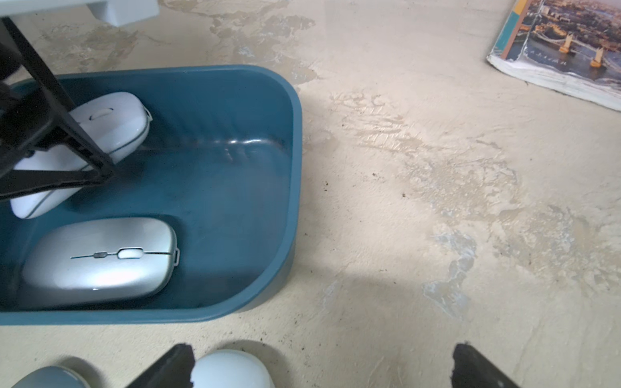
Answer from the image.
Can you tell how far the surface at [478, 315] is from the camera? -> 172 mm
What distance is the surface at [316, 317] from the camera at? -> 182 mm
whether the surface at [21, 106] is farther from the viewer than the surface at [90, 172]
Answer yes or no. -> no
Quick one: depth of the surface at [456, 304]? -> 177 mm
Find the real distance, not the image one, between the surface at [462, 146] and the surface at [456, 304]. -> 128 mm
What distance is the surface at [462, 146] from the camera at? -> 234 mm
